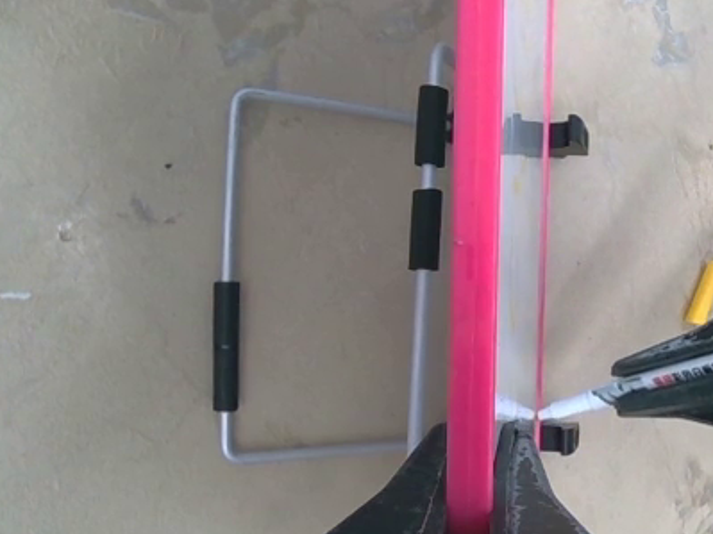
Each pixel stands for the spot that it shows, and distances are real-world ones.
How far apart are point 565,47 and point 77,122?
0.767 feet

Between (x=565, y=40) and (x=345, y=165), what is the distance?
0.466 ft

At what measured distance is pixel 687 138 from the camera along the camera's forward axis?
0.43 m

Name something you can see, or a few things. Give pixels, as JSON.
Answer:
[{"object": "grey wire stand", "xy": [227, 343]}]

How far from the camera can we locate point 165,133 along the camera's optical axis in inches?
12.76

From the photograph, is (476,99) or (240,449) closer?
(476,99)

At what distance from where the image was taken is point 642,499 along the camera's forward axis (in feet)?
1.37

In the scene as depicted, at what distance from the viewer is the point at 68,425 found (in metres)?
0.31

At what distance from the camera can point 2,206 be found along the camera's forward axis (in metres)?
0.30

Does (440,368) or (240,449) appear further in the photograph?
(440,368)

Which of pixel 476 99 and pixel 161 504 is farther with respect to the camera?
pixel 161 504

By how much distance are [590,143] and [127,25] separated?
0.23m

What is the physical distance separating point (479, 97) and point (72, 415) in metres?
0.26

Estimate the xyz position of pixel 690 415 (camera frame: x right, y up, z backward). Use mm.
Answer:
(140, -62, -301)

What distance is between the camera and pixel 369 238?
13.97 inches

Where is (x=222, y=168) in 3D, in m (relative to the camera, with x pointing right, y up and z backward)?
(-0.052, 0.039, -0.332)

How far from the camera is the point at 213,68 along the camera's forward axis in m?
0.33

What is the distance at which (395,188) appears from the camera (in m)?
0.36
